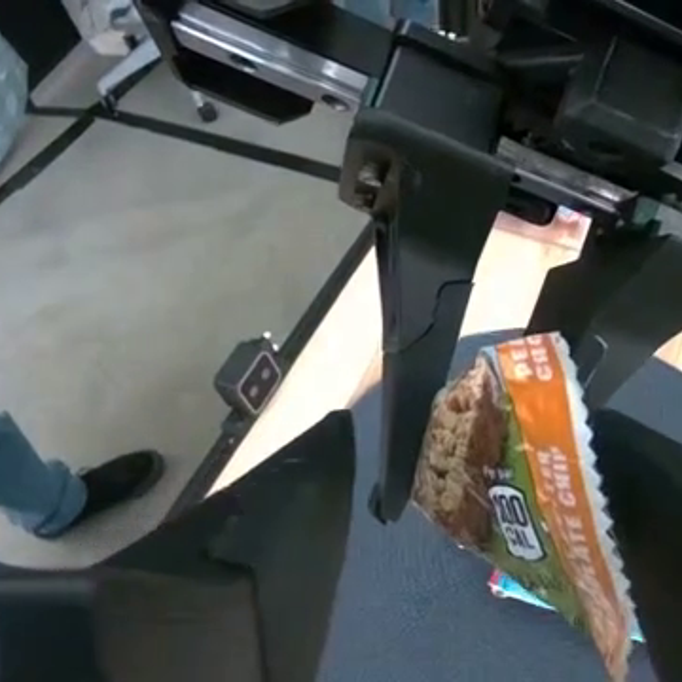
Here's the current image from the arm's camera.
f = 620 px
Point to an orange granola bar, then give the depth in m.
(529, 472), 0.08 metres
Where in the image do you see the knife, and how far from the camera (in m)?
I don't see a knife.
